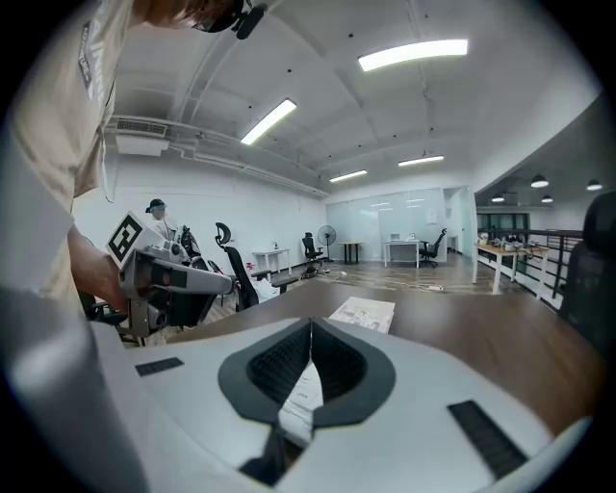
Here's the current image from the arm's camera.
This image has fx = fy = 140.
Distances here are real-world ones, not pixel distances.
(1) What's the spatial distance between the point at column 335, row 182 and the point at column 383, row 283? Tell me briefly.
Solution: About 14.8 feet, straight-line.
(2) What's the spatial distance between the point at column 253, row 221 and the point at column 362, row 224? Tell me briefly.
Solution: Close to 12.0 feet.
(3) Not the pixel distance, the real one: how far is the point at column 320, row 311 from the point at column 286, row 271? Tell me briefly.
Solution: Somewhere around 13.3 feet.
